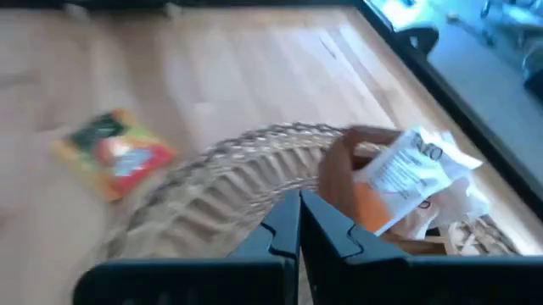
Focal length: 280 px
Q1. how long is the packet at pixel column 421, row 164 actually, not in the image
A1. 0.080 metres

